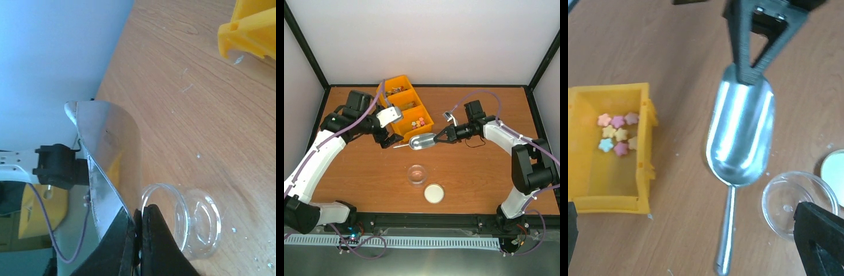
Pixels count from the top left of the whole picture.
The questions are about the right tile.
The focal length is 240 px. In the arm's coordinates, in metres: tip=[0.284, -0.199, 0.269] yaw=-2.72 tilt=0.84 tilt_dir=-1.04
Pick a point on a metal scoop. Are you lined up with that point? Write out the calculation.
Metal scoop: at (741, 132)
Spot straight below the gripper: (707, 227)
Offset right in the picture: about 0.040 m
Offset up in the picture: about 0.079 m
Picture right, in the arm's axes = (cos(yaw), sin(yaw)) = (cos(-2.72), sin(-2.72)) = (-0.912, -0.409)
Picture up, in the arm's axes = (-sin(yaw), cos(yaw)) = (0.409, -0.912)
Move = offset right * picture right + offset up * picture up = 0.040 * (-0.912, -0.409) + 0.079 * (0.409, -0.912) = (-0.004, -0.088) m
Target = tip + move = (0.284, -0.199) + (-0.004, -0.088) = (0.280, -0.287) m
Length of the move = sqrt((-0.004)^2 + (-0.088)^2) = 0.088 m
Lined up (within 0.02 m)? 0.088 >= 0.02, so no
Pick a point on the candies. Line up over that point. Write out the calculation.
Candies: at (617, 132)
Spot straight below the gripper: (707, 227)
Offset right in the picture: about -0.140 m
Offset up in the picture: about 0.146 m
Picture right, in the arm's axes = (cos(yaw), sin(yaw)) = (cos(-2.72), sin(-2.72)) = (-0.912, -0.409)
Picture up, in the arm's axes = (-sin(yaw), cos(yaw)) = (0.409, -0.912)
Move = offset right * picture right + offset up * picture up = -0.140 * (-0.912, -0.409) + 0.146 * (0.409, -0.912) = (0.187, -0.076) m
Target = tip + move = (0.284, -0.199) + (0.187, -0.076) = (0.471, -0.275) m
Length of the move = sqrt(0.187^2 + (-0.076)^2) = 0.202 m
Lined up to begin with (within 0.02 m)? 0.202 >= 0.02, so no
